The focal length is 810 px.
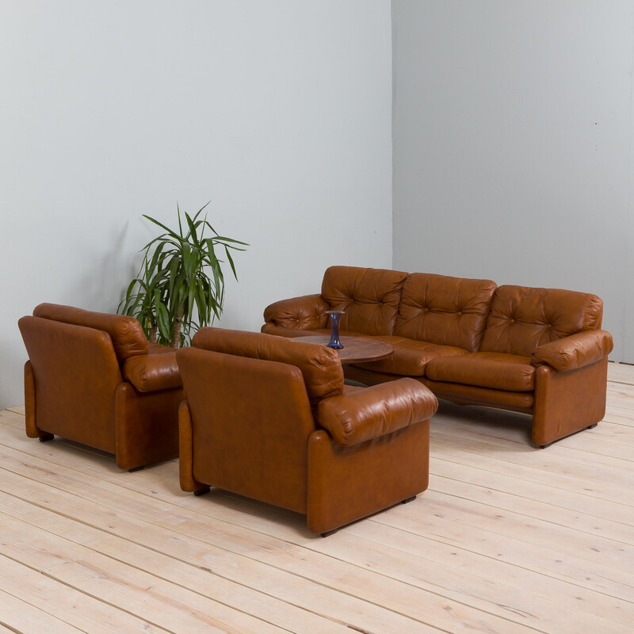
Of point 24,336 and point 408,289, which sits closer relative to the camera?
point 24,336

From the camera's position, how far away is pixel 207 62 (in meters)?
6.43

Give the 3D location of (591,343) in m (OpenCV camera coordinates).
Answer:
(1.59, 0.15, 4.71)

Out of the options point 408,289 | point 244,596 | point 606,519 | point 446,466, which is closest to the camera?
point 244,596

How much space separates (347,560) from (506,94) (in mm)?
5326

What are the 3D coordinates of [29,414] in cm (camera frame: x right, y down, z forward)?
(-168, 57, 475)

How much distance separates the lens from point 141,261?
614cm

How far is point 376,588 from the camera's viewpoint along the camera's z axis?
3006 mm

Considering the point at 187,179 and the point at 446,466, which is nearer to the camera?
the point at 446,466

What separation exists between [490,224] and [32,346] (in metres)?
4.54

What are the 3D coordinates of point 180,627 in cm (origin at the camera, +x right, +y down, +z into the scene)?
(-46, 105, 276)

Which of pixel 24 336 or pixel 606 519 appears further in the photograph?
pixel 24 336

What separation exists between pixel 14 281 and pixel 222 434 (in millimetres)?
2489

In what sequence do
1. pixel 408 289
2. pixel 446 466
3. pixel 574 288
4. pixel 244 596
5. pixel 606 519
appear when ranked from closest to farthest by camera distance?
pixel 244 596, pixel 606 519, pixel 446 466, pixel 408 289, pixel 574 288

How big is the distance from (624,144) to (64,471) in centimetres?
504

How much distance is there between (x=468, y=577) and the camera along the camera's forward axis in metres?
3.09

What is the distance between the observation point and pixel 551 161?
23.3ft

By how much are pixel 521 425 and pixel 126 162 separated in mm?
3364

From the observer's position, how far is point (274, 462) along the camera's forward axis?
11.6 feet

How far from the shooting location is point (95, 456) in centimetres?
457

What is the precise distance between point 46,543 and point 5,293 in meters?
2.47

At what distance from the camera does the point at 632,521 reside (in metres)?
3.61

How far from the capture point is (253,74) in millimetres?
6809
